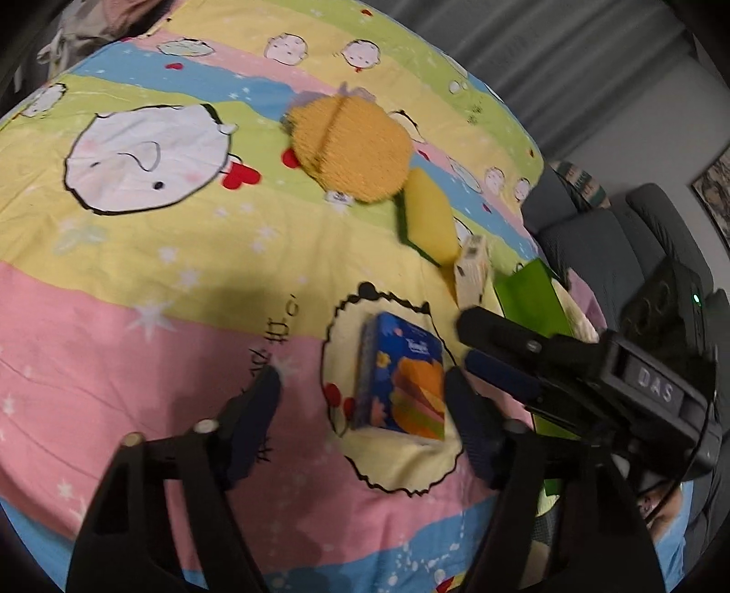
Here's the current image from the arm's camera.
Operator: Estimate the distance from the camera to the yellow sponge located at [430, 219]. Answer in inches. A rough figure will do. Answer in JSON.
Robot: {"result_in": 10}
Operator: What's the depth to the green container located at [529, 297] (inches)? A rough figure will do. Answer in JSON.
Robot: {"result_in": 12}
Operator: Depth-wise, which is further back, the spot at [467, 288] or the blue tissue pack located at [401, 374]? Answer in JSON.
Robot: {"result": "spot at [467, 288]"}
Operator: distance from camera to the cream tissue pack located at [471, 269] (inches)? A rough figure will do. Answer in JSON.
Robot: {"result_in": 9}
